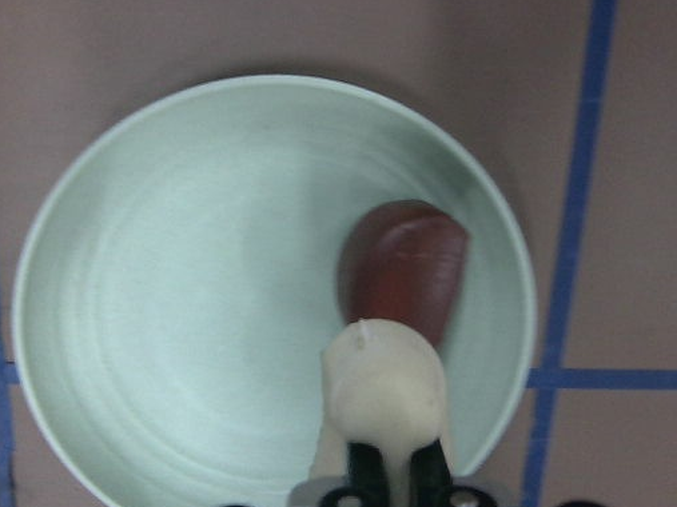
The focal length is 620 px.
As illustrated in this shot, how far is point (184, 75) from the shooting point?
0.237m

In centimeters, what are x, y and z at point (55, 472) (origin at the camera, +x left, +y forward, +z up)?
(12.7, 28.2, -9.9)

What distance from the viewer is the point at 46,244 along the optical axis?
229mm

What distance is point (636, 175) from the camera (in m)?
0.253

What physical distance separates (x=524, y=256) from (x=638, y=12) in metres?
0.106

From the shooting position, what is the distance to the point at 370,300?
0.724 feet

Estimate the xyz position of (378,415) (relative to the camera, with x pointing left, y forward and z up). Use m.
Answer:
(-0.010, 0.152, -0.039)

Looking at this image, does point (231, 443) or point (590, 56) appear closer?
point (590, 56)

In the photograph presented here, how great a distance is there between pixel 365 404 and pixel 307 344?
11.3 cm

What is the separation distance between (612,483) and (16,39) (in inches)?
12.62

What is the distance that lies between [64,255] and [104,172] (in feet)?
0.124

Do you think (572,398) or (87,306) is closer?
(87,306)

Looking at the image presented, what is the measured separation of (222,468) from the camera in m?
0.277

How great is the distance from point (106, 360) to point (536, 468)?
0.653 feet

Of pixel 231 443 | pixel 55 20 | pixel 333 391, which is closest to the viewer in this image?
pixel 333 391

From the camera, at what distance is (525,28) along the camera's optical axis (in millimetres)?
236

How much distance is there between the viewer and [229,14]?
0.757 ft

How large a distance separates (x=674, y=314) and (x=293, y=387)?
0.558 feet

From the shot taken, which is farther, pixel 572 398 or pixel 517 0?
pixel 572 398

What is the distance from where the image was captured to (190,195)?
245 millimetres

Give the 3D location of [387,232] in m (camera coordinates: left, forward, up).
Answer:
(-0.018, 0.219, 0.007)

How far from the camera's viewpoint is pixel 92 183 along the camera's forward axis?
0.228 metres

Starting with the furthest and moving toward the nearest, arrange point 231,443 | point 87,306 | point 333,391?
point 231,443
point 87,306
point 333,391
